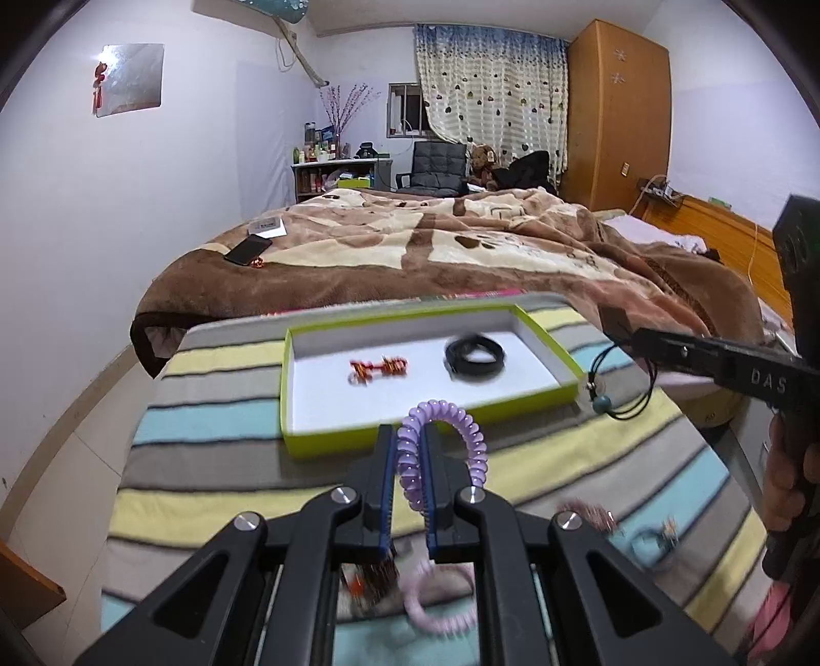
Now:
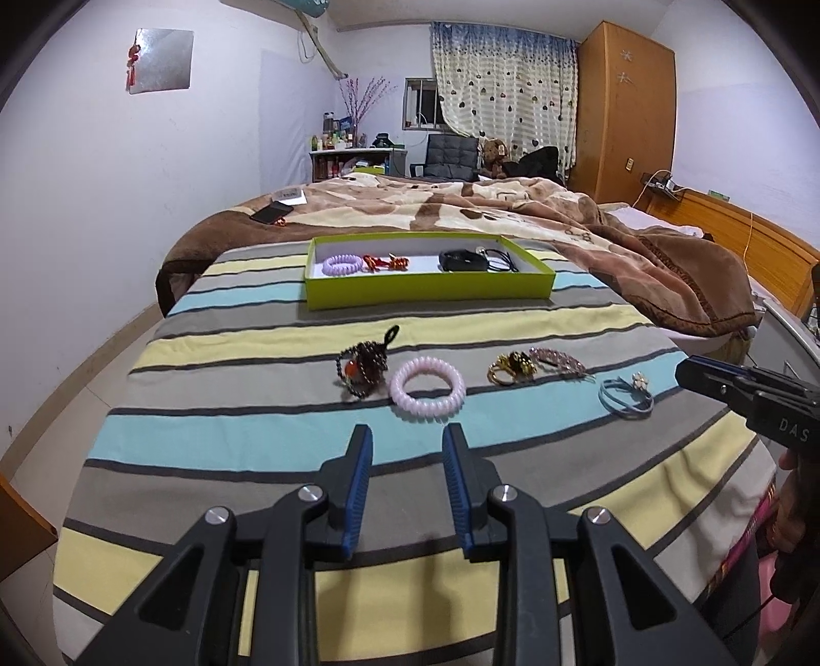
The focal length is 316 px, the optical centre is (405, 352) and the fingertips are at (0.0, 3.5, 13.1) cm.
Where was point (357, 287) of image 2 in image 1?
[346, 437]
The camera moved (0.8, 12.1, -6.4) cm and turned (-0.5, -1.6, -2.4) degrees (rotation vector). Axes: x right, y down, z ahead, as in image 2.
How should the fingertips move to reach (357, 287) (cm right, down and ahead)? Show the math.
In image 1: (346, 437)
Lens distortion: small
With the camera's turn undone = (346, 437) rotated by (0.5, 1.6, 2.4) degrees = (352, 431)
Disparity in y = 431 − 287 = 144 px
Pixels from centre = 431 − 352 = 79 px
Depth = (focal length × move down − pixels from centre × move ahead) / disparity = (316 × 12.1 − 79 × (-6.4)) / 144 = (3823.6 − (-505.6)) / 144 = 4329.2 / 144 = 30.1 cm
Right of the camera ≈ -4.7 cm
Down from the camera ≈ -6.3 cm
From the fingertips = (right, down, depth) − fingertips = (-4.7, -6.3, 30.1) − (0.0, 3.5, 13.1) = (-4.7, -9.8, 17.0) cm
Would the fingertips close on that exact spot? no
